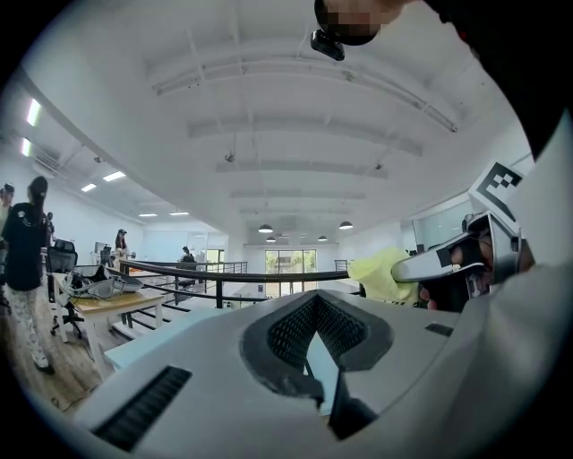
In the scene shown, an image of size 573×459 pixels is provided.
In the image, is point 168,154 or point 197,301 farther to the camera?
point 197,301

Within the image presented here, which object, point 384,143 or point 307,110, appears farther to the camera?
point 384,143

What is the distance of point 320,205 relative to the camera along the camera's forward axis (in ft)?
20.164

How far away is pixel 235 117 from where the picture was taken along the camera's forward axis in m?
2.262

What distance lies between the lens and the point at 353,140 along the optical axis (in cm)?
276.0

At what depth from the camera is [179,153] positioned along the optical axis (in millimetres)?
2202

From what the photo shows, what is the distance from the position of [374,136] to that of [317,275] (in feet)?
11.532

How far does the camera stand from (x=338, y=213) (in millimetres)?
6557

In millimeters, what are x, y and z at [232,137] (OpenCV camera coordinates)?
(-1177, -1980, 2630)

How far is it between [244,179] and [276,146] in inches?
71.57

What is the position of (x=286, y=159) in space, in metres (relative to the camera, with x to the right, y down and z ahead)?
(0.091, -1.953, 3.766)

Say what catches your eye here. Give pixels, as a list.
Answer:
- cloth (386,273)

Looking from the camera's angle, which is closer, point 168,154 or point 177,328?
point 177,328

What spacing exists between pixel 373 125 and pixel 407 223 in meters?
4.040

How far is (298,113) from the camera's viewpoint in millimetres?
2270

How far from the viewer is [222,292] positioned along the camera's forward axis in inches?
45.94

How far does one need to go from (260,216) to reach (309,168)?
3.821 metres

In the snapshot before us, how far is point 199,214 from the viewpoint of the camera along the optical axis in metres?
3.353
